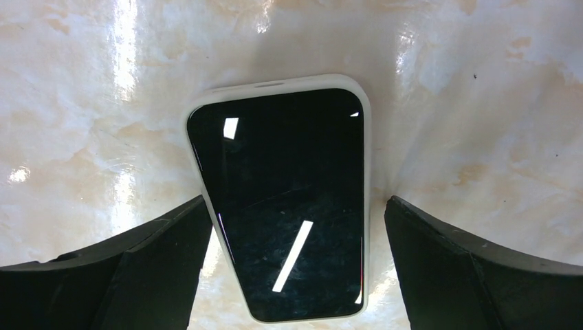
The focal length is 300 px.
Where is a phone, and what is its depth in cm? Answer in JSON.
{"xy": [278, 133], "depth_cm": 11.9}
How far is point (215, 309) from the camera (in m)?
0.20
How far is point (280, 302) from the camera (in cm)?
17.6
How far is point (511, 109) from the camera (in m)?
0.12
